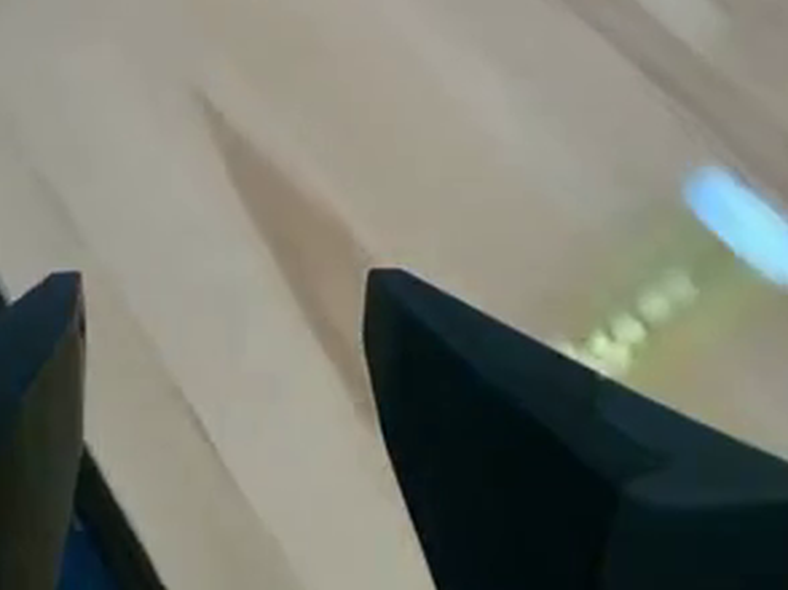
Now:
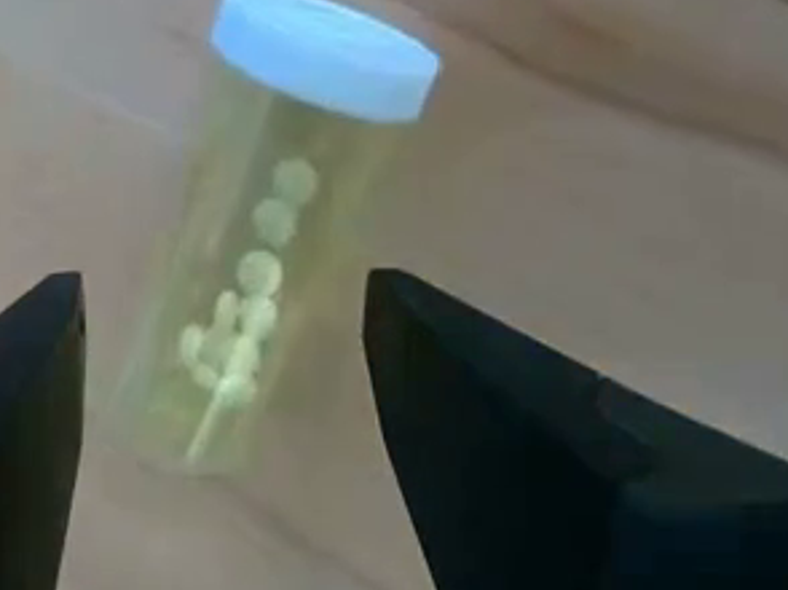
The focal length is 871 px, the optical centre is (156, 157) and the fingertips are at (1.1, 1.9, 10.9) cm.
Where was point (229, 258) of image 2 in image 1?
[608, 310]
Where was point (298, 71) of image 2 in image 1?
[727, 232]
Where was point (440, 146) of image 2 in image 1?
out of view
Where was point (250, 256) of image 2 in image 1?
[625, 316]
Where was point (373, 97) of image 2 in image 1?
[771, 264]
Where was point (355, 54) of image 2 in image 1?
[768, 237]
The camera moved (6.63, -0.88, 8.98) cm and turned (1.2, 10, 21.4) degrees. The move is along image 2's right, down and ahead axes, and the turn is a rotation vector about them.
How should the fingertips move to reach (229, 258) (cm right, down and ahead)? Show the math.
Same point in image 1: (608, 310)
Lens distortion: small
Without the rotation = (608, 310) rotated by (-1.2, -10, -21.4) degrees = (458, 180)
Parallax in x = 458 − 229 = 229 px
Pixels from centre = 458 − 156 = 302 px
Depth = (focal length × move right − pixels from centre × move ahead) / parallax = (871 × 6.63 − 302 × 8.98) / 229 = (5774.73 − 2711.96) / 229 = 3062.77 / 229 = 13.4 cm
Right of the camera = (x − centre x) × depth / focal length = (229 − 156) × 13.4 / 871 = 1.1 cm
Down from the camera = (y − centre y) × depth / focal length = (258 − 157) × 13.4 / 871 = 1.6 cm
Offset = (right, down, depth) − fingertips = (1.1, 1.6, 13.4) − (1.1, 1.9, 10.9) = (0.0, -0.3, 2.5) cm
Is that point where the fingertips would close? no
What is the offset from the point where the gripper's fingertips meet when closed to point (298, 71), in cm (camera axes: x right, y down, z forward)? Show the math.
Same point in image 1: (727, 232)
Lens distortion: small
Without the rotation = (727, 232) rotated by (-1.2, -10, -21.4) degrees = (525, 75)
Parallax in x = 525 − 298 = 227 px
Pixels from centre = 525 − 156 = 369 px
Depth = (focal length × move right − pixels from centre × move ahead) / parallax = (871 × 6.63 − 369 × 8.98) / 227 = (5774.73 − 3313.62) / 227 = 2461.11 / 227 = 10.8 cm
Right of the camera = (x − centre x) × depth / focal length = (298 − 156) × 10.8 / 871 = 1.8 cm
Down from the camera = (y − centre y) × depth / focal length = (71 − 157) × 10.8 / 871 = -1.1 cm
Offset = (right, down, depth) − fingertips = (1.8, -1.1, 10.8) − (1.1, 1.9, 10.9) = (0.7, -3.0, -0.1) cm
Is that point where the fingertips would close? no
